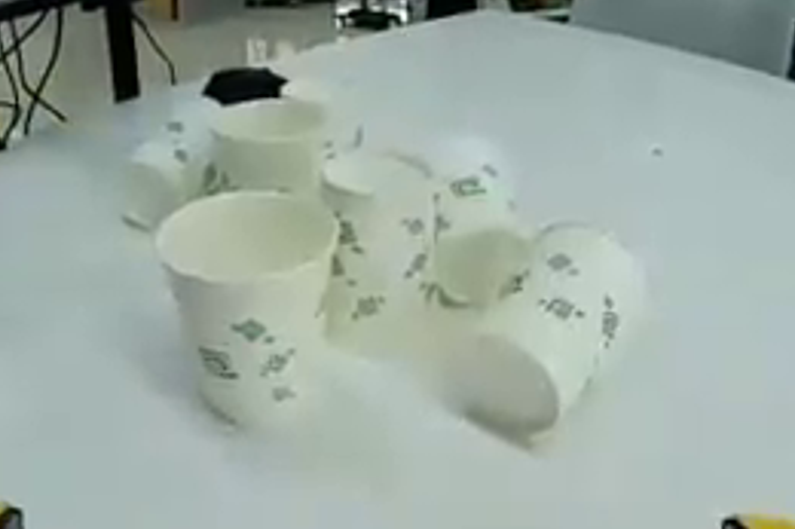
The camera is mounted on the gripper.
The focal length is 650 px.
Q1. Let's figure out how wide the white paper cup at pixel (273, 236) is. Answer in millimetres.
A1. 57mm

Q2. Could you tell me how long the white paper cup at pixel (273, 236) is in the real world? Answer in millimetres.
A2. 102mm

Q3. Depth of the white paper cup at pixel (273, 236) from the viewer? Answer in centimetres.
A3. 28.2cm

